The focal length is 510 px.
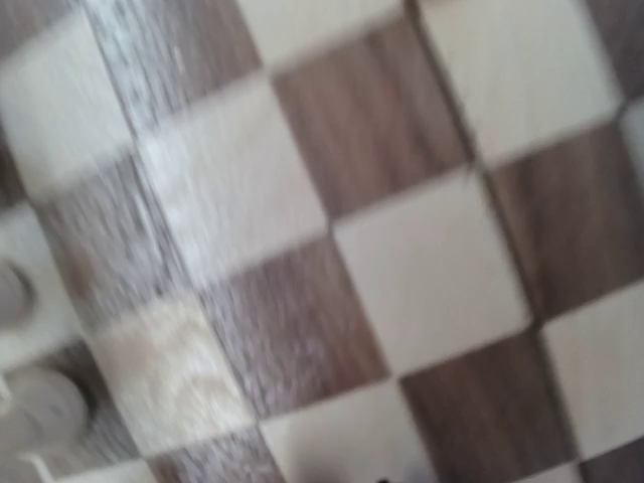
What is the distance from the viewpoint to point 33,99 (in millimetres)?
101

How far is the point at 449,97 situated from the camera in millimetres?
88

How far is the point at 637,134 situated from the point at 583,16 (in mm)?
24

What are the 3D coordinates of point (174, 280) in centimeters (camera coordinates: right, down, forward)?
(-2.9, 0.8, 10.1)

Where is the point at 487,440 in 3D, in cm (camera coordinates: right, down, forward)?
(3.4, 3.9, 9.5)

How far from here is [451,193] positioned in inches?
3.55

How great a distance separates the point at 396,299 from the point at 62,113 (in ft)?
0.258

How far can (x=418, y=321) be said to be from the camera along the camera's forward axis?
94 millimetres

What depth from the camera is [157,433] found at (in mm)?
107

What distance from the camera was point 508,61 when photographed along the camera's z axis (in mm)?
85

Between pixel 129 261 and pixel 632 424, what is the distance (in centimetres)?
10.8

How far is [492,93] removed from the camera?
87 mm

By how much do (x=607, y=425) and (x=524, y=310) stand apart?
0.101ft

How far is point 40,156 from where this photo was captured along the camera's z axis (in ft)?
0.336

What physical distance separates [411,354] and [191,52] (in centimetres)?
7.1

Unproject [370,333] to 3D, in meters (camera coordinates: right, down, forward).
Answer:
(0.010, 0.017, 0.096)

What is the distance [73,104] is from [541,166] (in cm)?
9.3

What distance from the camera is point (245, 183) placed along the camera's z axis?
0.315 ft
